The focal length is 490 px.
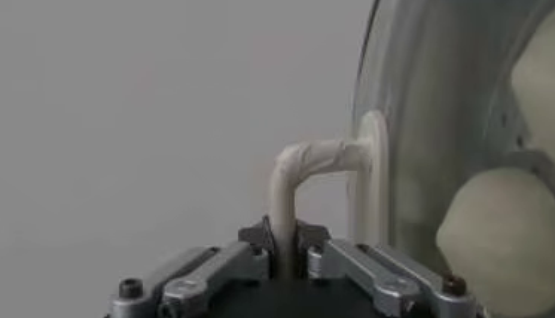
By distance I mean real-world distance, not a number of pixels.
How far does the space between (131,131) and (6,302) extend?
0.208 meters

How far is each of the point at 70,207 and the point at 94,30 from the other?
17.6cm

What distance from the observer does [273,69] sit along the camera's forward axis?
48.8cm

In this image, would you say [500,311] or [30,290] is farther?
[30,290]

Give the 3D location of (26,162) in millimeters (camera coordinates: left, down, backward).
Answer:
(248, 4, -471)

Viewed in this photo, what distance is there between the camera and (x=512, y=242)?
242 millimetres

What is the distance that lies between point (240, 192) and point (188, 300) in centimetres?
37.7

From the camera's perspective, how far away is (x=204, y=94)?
48.5 centimetres

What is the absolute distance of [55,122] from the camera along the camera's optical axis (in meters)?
0.471

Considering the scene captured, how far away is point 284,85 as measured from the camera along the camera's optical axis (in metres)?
0.492

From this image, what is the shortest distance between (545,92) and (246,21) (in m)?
0.346

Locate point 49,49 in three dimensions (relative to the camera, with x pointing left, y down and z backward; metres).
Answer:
(0.223, -0.107, -0.460)

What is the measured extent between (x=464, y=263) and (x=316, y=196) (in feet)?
0.862

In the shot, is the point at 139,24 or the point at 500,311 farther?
the point at 139,24

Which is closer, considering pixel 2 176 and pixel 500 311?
pixel 500 311

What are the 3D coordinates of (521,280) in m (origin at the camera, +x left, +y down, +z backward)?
(-0.114, 0.056, -0.241)

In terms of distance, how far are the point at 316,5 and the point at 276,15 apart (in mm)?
41

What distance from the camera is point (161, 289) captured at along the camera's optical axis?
13.1 centimetres

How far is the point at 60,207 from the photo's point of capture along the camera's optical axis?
1.572 feet

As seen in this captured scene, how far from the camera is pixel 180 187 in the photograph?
0.493 m

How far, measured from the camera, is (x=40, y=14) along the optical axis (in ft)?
1.483
